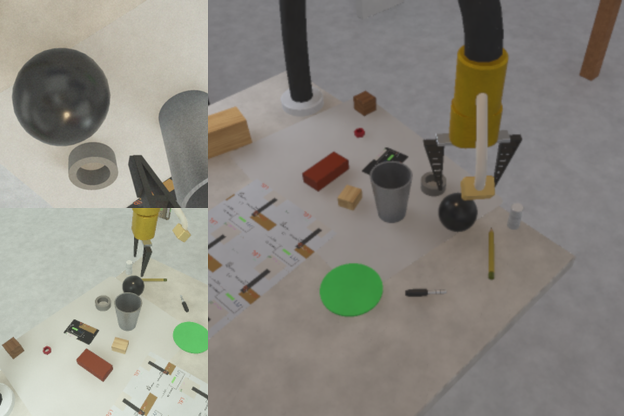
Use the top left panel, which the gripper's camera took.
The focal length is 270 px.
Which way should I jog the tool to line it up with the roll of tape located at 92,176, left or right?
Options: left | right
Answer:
right
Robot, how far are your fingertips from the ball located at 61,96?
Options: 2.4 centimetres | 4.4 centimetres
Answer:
4.4 centimetres
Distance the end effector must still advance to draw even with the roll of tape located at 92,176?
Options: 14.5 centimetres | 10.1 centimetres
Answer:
10.1 centimetres
